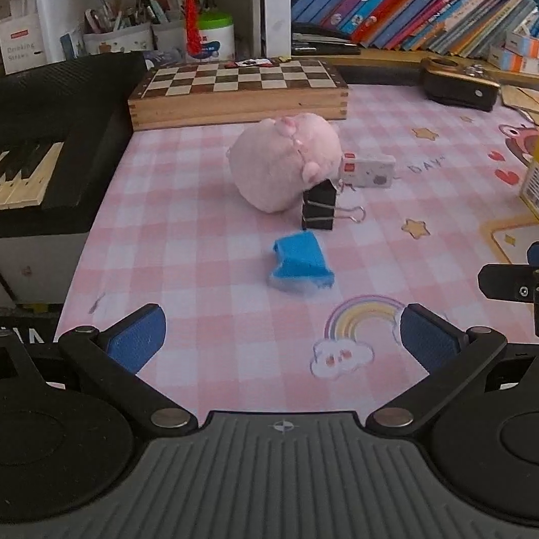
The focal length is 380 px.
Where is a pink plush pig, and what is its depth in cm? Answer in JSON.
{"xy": [284, 164], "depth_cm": 27.9}
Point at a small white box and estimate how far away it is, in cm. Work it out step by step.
Pixel: (369, 170)
Opposite edges: (366, 187), (369, 154)
Size in the image = √((369 - 366)² + (187 - 154)²) = 33 px
True size ≈ 3.4 cm
Distance from the camera = focal length × true size / size in the image = 380 × 3.4 / 33 = 39.2 cm
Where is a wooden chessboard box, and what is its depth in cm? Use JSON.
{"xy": [240, 93], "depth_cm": 46.0}
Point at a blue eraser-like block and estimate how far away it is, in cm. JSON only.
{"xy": [299, 262], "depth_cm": 26.5}
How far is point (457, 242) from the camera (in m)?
0.31
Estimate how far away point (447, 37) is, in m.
0.66
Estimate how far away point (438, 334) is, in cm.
10.6
